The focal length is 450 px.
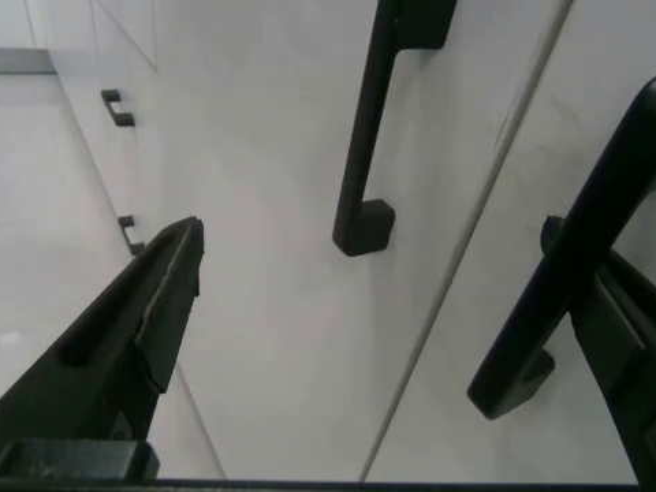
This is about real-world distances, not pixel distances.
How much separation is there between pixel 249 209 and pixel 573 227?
0.248 metres

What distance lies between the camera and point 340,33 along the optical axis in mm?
189

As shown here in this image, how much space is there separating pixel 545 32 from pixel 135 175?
0.667 m

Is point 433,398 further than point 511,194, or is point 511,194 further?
point 433,398

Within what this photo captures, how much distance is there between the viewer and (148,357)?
0.086 metres

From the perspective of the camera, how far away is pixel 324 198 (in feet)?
0.740

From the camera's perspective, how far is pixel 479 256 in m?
0.148

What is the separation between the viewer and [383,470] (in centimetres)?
22.8

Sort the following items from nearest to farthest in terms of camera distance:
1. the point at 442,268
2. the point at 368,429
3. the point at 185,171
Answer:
the point at 442,268, the point at 368,429, the point at 185,171

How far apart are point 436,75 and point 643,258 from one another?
8.5 centimetres

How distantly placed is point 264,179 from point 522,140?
0.184m

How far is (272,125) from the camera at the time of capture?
259 millimetres

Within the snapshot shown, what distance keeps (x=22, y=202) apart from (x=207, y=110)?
1023 millimetres

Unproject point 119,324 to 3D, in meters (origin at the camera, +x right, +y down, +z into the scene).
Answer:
(-0.039, 0.015, 0.085)

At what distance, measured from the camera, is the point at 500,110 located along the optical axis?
131 millimetres

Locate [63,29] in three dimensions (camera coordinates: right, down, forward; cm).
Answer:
(-63.5, -52.1, 107.7)

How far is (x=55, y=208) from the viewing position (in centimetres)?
113.1

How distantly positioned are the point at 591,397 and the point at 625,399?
4.3 centimetres

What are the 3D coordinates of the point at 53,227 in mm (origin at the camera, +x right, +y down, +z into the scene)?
(-650, -44, 1070)

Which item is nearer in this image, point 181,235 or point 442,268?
point 181,235

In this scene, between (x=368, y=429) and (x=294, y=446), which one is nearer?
(x=368, y=429)

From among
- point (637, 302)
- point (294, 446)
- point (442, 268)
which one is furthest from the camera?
point (294, 446)

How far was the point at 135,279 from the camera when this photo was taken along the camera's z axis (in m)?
0.095
